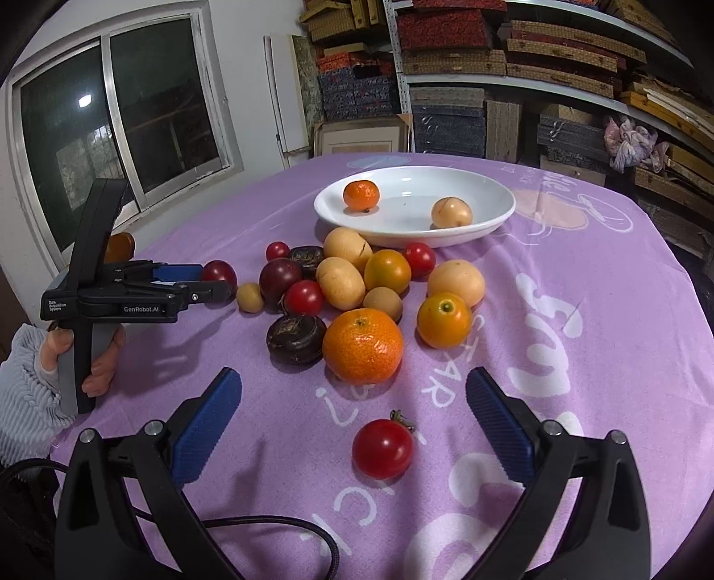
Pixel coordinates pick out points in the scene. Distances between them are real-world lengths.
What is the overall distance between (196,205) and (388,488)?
1.471m

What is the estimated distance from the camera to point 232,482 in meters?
0.122

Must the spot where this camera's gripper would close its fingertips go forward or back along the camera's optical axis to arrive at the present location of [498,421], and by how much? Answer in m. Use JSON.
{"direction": "back", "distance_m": 0.053}

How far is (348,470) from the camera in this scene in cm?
12.6

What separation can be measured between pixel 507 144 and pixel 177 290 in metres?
1.450

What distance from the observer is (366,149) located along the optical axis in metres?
1.392

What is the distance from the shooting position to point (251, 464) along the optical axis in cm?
13.2

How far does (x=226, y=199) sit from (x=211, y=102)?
3.495 feet

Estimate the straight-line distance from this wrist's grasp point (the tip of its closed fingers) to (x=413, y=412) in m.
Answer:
0.051

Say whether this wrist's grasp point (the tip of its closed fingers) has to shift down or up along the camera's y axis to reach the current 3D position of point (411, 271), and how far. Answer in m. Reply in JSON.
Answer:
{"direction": "up", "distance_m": 0.055}

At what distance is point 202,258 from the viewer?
0.353 metres

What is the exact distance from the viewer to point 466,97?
1.009 m

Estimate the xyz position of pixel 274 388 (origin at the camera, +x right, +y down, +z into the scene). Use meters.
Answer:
(-0.054, 0.065, 0.176)

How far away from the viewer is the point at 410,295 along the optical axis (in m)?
0.226

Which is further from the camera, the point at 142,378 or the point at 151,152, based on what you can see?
the point at 151,152

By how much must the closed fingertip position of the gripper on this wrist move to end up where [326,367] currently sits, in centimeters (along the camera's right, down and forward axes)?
(-1.9, 1.4, 5.5)

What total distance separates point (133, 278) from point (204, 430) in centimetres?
21.7

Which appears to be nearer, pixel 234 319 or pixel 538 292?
pixel 538 292

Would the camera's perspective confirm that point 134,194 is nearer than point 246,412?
No

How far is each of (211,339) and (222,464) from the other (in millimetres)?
119

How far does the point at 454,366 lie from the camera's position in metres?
0.167

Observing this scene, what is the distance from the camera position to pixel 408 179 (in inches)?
16.51

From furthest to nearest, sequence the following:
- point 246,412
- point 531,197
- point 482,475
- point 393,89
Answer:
point 393,89, point 531,197, point 246,412, point 482,475

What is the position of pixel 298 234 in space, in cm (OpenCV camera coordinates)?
(-7.3, -8.0, 35.6)

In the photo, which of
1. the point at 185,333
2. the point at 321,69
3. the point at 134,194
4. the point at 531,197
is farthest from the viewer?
the point at 321,69

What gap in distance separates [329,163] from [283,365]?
2.178 ft

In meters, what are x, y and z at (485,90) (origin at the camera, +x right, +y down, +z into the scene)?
(0.664, -1.018, 0.974)
